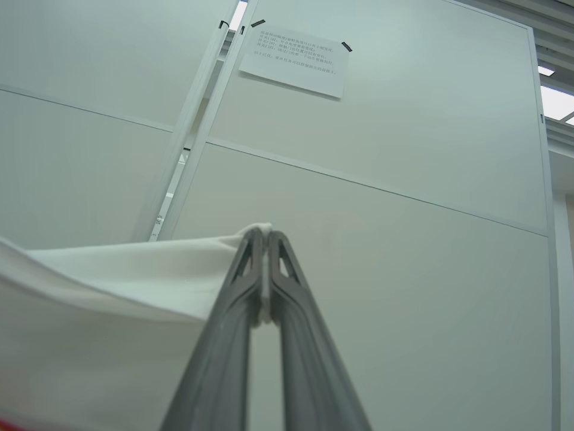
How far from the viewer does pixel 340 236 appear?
2.587 feet

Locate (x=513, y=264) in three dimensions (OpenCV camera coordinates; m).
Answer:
(0.634, 0.137, 0.880)

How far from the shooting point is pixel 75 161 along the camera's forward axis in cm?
69.4

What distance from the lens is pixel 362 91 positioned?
37.78 inches

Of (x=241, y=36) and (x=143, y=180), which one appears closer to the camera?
(x=143, y=180)

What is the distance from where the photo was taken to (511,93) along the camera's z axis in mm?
1097

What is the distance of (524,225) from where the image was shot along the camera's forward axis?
0.935 meters

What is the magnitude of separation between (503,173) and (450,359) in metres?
0.610

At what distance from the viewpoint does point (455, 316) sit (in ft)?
2.582

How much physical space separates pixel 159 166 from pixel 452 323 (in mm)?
848

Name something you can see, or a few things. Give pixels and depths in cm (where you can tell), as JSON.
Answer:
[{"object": "taped paper notice", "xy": [296, 63], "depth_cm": 93.6}, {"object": "held white sleeve", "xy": [112, 281]}]

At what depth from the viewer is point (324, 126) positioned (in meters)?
0.889

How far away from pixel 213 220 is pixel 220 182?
105mm

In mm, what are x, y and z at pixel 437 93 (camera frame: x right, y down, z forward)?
(501, -410, 1030)

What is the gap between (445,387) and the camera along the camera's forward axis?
0.723m

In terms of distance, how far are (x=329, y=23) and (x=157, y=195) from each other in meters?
0.837

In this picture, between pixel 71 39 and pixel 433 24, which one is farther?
pixel 433 24
